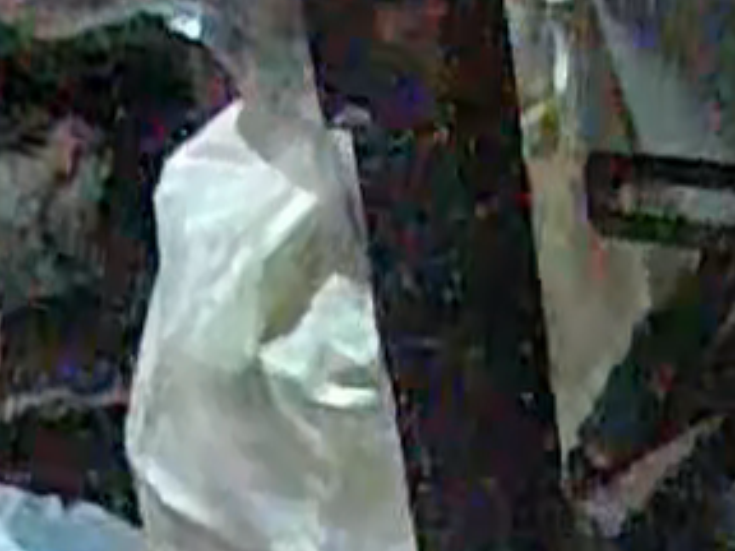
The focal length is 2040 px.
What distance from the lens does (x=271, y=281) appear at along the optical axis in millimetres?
1045

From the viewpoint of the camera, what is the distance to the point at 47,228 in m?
1.704

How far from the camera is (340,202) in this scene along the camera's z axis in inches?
38.84

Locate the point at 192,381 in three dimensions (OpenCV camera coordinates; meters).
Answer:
(-0.086, 0.052, 1.026)

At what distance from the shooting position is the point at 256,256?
1.036 metres

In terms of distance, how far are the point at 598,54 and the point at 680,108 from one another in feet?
0.098

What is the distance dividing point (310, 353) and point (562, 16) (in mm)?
492

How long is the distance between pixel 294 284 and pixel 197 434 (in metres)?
0.088

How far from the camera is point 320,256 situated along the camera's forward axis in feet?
3.321

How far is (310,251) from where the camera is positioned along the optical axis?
3.333 feet

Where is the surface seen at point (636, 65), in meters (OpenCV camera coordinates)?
(0.063, -0.049, 0.474)

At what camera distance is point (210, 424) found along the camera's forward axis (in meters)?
1.012

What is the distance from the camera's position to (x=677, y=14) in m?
0.437

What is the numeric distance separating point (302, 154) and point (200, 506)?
0.184m

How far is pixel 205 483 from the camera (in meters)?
1.012

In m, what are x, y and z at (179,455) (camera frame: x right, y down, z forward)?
(-0.092, 0.088, 1.028)

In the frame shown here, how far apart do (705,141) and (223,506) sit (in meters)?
0.553
